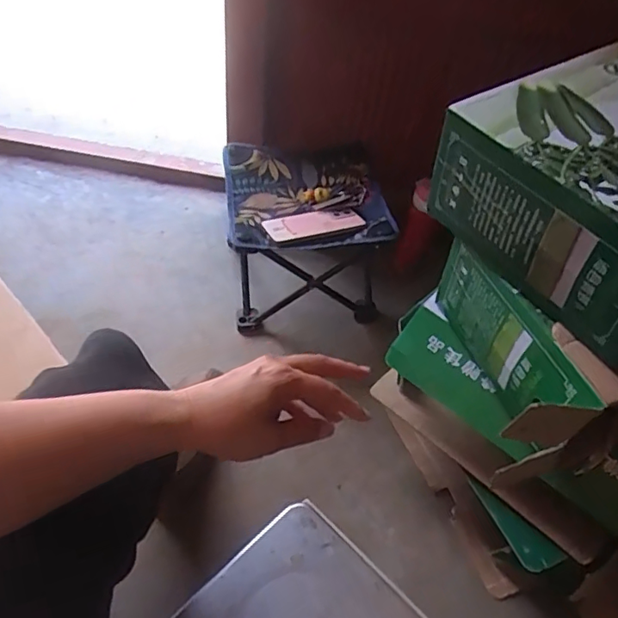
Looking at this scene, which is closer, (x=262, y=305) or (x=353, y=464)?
(x=353, y=464)

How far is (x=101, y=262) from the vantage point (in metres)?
1.091

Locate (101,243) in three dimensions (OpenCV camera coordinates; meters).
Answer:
(-0.412, -0.130, 1.102)

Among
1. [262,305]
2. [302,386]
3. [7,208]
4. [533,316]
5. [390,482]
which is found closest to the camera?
[302,386]

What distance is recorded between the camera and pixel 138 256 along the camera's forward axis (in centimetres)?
112.2

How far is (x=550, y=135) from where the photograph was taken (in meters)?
0.517

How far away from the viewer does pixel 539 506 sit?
70.7cm

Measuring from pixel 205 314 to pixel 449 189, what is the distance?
23.07 inches

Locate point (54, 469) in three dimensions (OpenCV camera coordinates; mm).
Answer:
(-148, 93, 323)

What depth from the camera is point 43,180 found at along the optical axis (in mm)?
1171

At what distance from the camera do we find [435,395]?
735 mm

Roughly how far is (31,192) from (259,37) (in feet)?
1.832

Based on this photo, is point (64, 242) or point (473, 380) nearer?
point (473, 380)

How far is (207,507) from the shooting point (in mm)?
792

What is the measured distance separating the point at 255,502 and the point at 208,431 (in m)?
0.492

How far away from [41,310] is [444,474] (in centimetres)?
78.5

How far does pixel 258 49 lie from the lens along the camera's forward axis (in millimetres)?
1067

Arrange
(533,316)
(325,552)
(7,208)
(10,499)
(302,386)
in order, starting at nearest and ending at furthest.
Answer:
1. (10,499)
2. (302,386)
3. (533,316)
4. (325,552)
5. (7,208)

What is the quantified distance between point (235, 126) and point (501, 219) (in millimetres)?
835

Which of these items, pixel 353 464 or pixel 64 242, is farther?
pixel 64 242

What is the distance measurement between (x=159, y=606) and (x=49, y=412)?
19.84 inches

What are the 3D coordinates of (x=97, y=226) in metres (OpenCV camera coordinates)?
(-0.422, -0.164, 1.112)

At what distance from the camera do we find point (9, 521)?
321 mm
